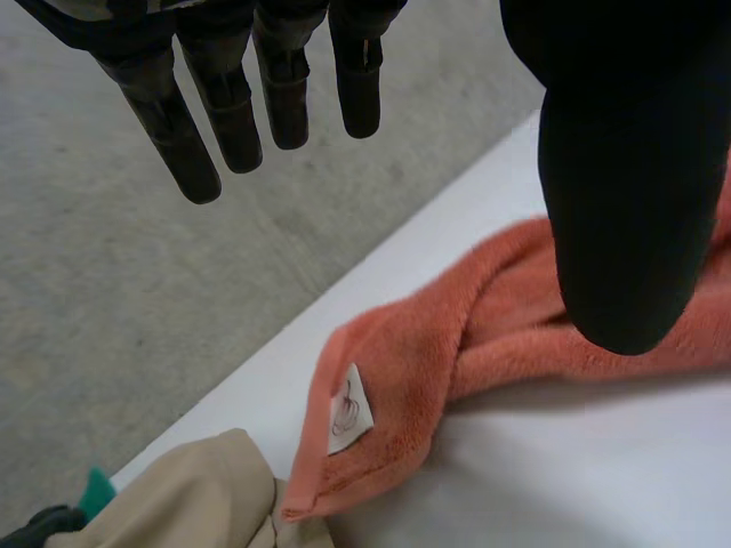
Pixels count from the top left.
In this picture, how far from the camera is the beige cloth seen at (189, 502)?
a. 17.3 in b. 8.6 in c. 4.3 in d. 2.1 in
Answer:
b
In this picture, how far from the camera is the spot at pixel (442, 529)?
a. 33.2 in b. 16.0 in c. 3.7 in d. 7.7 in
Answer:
d
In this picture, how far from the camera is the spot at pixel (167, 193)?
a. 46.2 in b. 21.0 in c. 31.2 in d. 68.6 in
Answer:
b
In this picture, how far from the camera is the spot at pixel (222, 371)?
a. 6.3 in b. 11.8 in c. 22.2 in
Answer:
c
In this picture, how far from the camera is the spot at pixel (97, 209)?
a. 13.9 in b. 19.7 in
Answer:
b
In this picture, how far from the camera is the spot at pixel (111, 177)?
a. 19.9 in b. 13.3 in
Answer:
a
